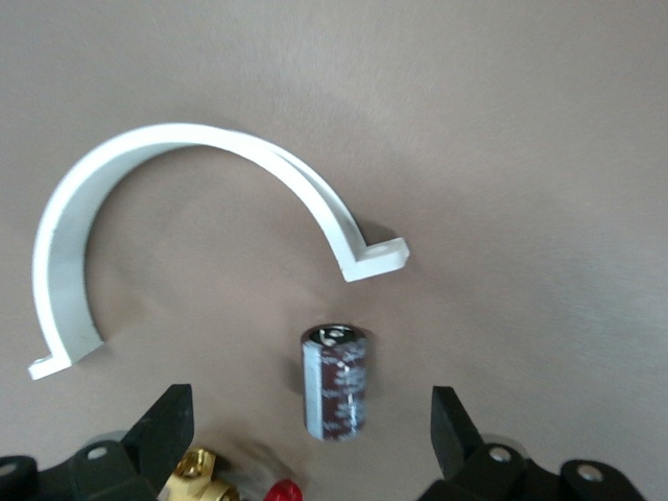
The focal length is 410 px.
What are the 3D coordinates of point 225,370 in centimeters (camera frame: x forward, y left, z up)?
(21.7, 6.0, -6.2)

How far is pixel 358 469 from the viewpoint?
21.9cm

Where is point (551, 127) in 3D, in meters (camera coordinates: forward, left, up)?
(0.168, -0.089, 0.053)

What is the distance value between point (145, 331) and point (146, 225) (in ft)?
0.192

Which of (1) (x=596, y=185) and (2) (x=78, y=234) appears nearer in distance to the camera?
(1) (x=596, y=185)

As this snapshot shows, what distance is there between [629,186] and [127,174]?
230 millimetres

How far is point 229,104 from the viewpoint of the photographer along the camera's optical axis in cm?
18.5

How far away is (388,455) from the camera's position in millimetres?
214

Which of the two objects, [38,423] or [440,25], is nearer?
[440,25]

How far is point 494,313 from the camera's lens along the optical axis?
0.189 metres

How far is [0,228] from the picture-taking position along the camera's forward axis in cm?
21.8

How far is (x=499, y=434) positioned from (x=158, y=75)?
0.788 feet

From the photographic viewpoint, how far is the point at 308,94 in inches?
7.03

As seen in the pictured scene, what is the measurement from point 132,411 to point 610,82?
11.34 inches

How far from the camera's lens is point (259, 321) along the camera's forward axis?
0.208 metres

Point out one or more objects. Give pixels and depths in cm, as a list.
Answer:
- small dark cylindrical electrolytic capacitor (335, 382): 17.9 cm

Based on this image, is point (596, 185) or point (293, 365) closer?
point (596, 185)

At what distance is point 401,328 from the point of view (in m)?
0.197
